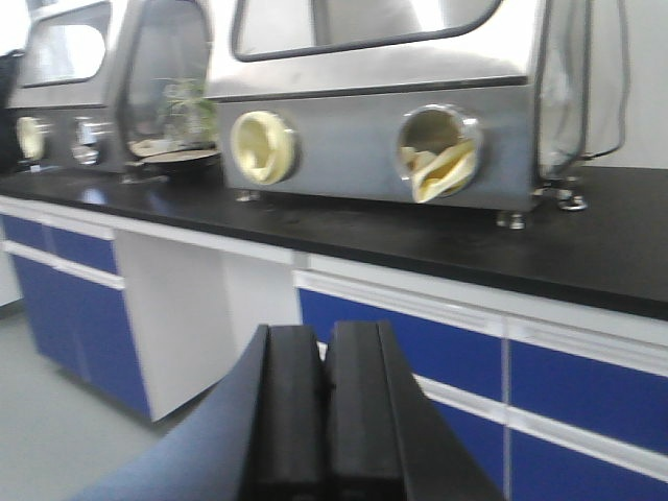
Find the distance between pixel (39, 341) and the camera. Answer in m. 1.98 m
Find the distance between pixel (34, 376) and the camera. Answer in m. 2.02 m
Find the distance between pixel (623, 248) and the camera. Answer in m. 0.71 m
